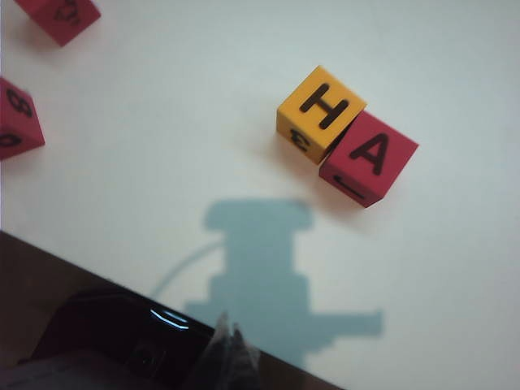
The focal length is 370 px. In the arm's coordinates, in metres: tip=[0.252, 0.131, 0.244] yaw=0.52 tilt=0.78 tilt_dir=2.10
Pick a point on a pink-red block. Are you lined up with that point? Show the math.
Pink-red block: pixel (63, 18)
Going straight down, the gripper lands at: (259, 298)
Error right in the image ≈ -0.179 m
Error up in the image ≈ 0.239 m
Image right, in the arm's axes = (cos(yaw), sin(yaw)) = (cos(0.52), sin(0.52)) = (0.868, 0.497)
Image up, in the arm's axes = (-sin(yaw), cos(yaw)) = (-0.497, 0.868)
Move = error right × image right + error up × image up = -0.179 × (0.868, 0.497) + 0.239 × (-0.497, 0.868) = (-0.274, 0.118) m
Goal = tip + move = (0.252, 0.131) + (-0.274, 0.118) = (-0.022, 0.249) m
Distance to move = √((-0.274)² + 0.118²) = 0.298 m
Lined up (within 0.02 m)? 0.298 ≥ 0.02, so no
